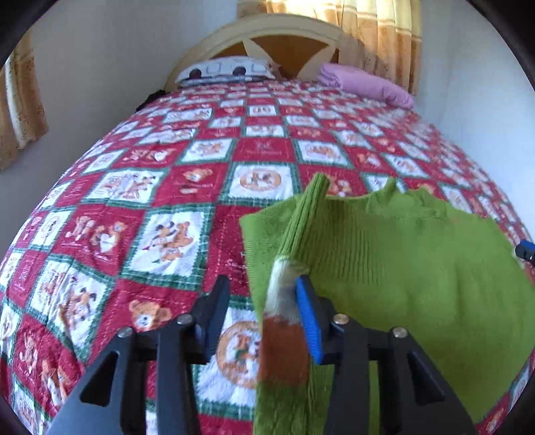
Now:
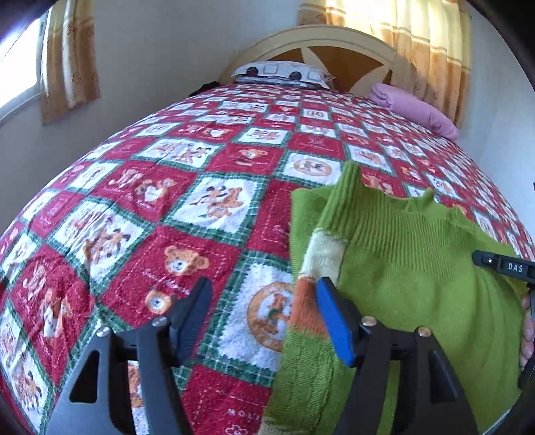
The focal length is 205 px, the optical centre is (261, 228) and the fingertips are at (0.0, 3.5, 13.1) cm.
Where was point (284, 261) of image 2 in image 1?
[242, 298]
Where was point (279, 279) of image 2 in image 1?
[239, 319]
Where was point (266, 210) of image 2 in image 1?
[216, 245]
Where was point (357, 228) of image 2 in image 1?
[319, 252]
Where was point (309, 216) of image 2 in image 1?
[262, 243]
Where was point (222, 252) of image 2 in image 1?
[181, 300]
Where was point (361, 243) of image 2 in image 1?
[324, 269]
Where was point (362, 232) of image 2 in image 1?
[324, 255]
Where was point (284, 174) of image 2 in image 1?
[230, 196]
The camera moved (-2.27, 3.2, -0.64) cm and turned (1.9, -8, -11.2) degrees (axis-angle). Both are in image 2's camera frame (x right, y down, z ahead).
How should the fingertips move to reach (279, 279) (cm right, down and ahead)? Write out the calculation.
Match in image 1: (239, 319)
Lens distortion: too large to triangulate
Estimated depth ~ 14.4 cm
Right of the camera = (x - centre x) * depth / focal length = (279 - 261) * 14.4 / 205 = 1.3 cm
Down from the camera = (y - centre y) * depth / focal length = (279 - 228) * 14.4 / 205 = 3.6 cm
From the fingertips = (right, down, depth) - fingertips = (1.3, 3.6, 14.4) - (0.0, 3.5, 13.1) = (1.3, 0.1, 1.3) cm
Is that point where the fingertips would close? maybe
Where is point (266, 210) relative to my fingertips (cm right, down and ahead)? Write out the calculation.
Match in image 1: (216, 245)
Lens distortion: small
Without the rotation = (216, 245) rotated by (-1.9, 8, 11.2) degrees = (242, 245)
Disparity in y = 245 - 210 = 35 px
Pixels from centre = 245 - 228 = 17 px
Depth = (focal length * move down - pixels from centre * move ahead) / disparity = (205 * 3.2 - 17 * (-0.64)) / 35 = (656 - (-10.88)) / 35 = 666.88 / 35 = 19.1 cm
Right of the camera = (x - centre x) * depth / focal length = (266 - 261) * 19.1 / 205 = 0.5 cm
Down from the camera = (y - centre y) * depth / focal length = (210 - 228) * 19.1 / 205 = -1.7 cm
From the fingertips = (right, down, depth) - fingertips = (0.5, -1.7, 19.1) - (0.0, 3.5, 13.1) = (0.5, -5.2, 6.0) cm
Is that point where the fingertips would close? no
